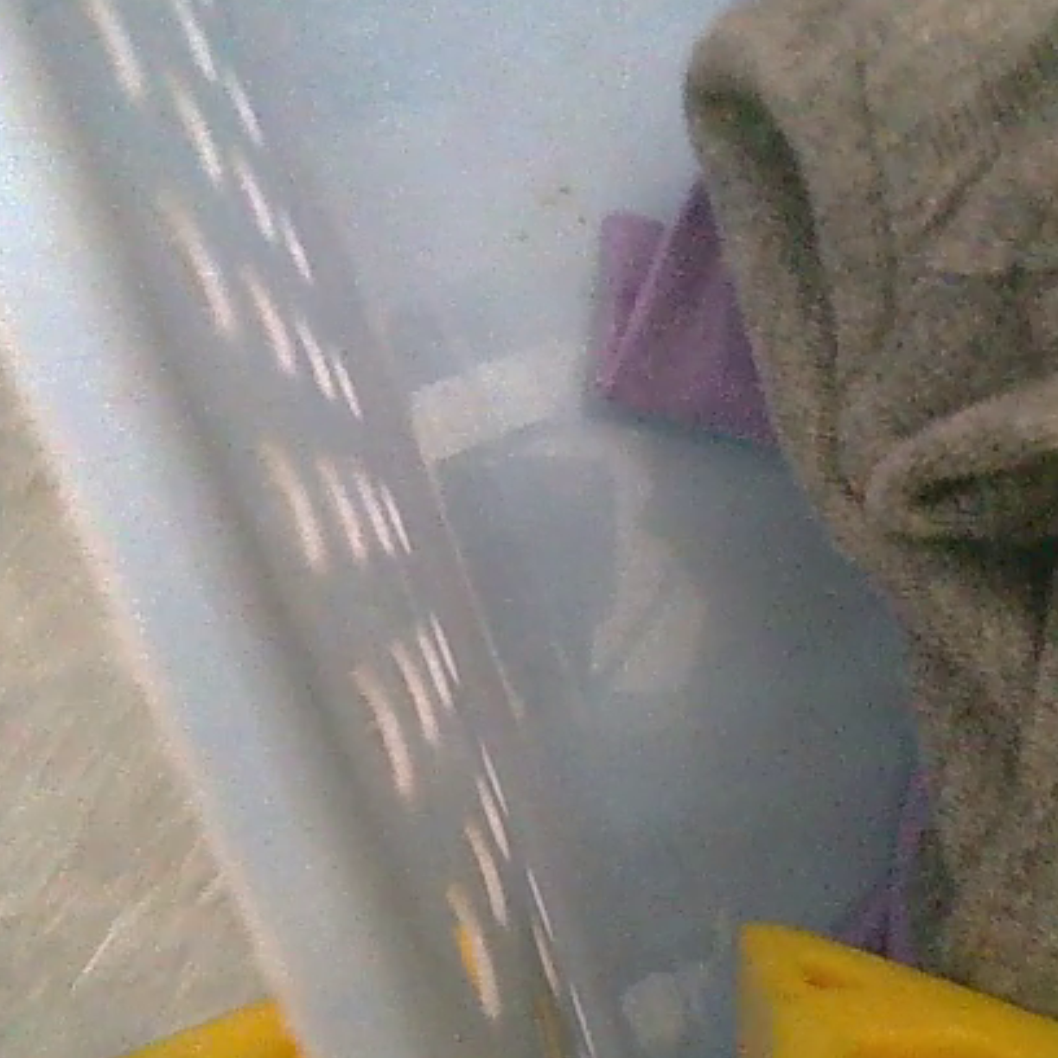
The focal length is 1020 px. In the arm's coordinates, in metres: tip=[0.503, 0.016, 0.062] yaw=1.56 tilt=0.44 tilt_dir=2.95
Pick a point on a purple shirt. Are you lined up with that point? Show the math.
Purple shirt: at (667, 328)
Where the gripper would land: (613, 836)
Error right in the picture ≈ 0.006 m
Error up in the picture ≈ 0.068 m
Picture right, in the arm's axes = (cos(yaw), sin(yaw)) = (cos(1.56), sin(1.56)) = (0.011, 1.000)
Picture up, in the arm's axes = (-sin(yaw), cos(yaw)) = (-1.000, 0.011)
Move = error right × picture right + error up × picture up = 0.006 × (0.011, 1.000) + 0.068 × (-1.000, 0.011) = (-0.068, 0.007) m
New position = tip + move = (0.503, 0.016) + (-0.068, 0.007) = (0.435, 0.023) m
Length of the move = √((-0.068)² + 0.007²) = 0.068 m
Lined up (within 0.02 m)? 0.068 ≥ 0.02, so no
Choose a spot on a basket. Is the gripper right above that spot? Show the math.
Basket: at (265, 626)
Where the gripper would land: (613, 836)
Error right in the picture ≈ -0.023 m
Error up in the picture ≈ 0.035 m
Picture right, in the arm's axes = (cos(yaw), sin(yaw)) = (cos(1.56), sin(1.56)) = (0.011, 1.000)
Picture up, in the arm's axes = (-sin(yaw), cos(yaw)) = (-1.000, 0.011)
Move = error right × picture right + error up × picture up = -0.023 × (0.011, 1.000) + 0.035 × (-1.000, 0.011) = (-0.035, -0.023) m
New position = tip + move = (0.503, 0.016) + (-0.035, -0.023) = (0.468, -0.007) m
Length of the move = √((-0.035)² + (-0.023)²) = 0.042 m
Lined up (within 0.02 m)? 0.042 ≥ 0.02, so no
